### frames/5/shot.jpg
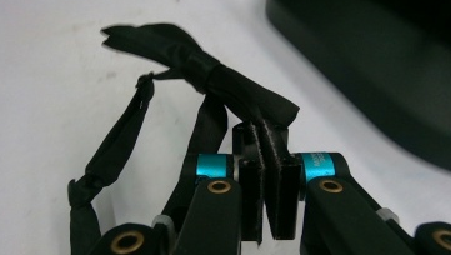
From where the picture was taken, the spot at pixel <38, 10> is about 0.32 m away.
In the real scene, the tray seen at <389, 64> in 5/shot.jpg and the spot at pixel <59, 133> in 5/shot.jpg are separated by 0.28 m, point to point.
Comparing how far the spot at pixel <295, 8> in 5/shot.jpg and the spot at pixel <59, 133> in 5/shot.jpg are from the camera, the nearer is the spot at pixel <59, 133> in 5/shot.jpg.
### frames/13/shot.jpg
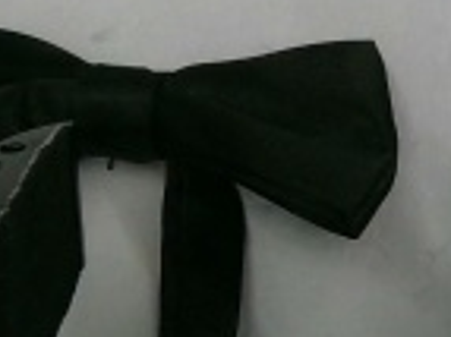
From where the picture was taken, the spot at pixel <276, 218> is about 0.12 m away.
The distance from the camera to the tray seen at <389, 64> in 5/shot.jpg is 0.24 m.
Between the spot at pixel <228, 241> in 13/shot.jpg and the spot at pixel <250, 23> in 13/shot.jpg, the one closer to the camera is the spot at pixel <228, 241> in 13/shot.jpg.
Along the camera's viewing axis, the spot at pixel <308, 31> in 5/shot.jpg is 0.23 m out.
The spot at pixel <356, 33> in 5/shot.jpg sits 0.28 m from the camera.
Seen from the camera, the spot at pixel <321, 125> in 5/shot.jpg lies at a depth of 0.20 m.
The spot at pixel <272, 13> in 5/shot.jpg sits 0.27 m from the camera.
